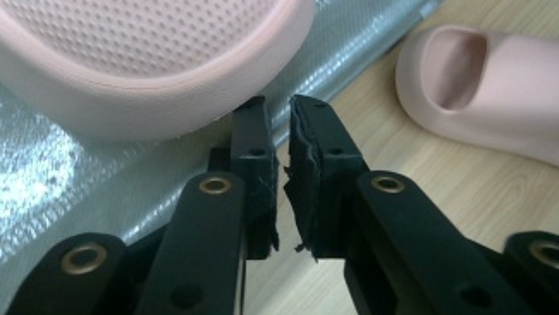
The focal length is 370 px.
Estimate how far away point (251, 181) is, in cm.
8.7
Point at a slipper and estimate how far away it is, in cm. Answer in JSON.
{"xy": [503, 90], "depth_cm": 28.1}
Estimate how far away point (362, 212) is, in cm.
7.3
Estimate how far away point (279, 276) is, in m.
0.284
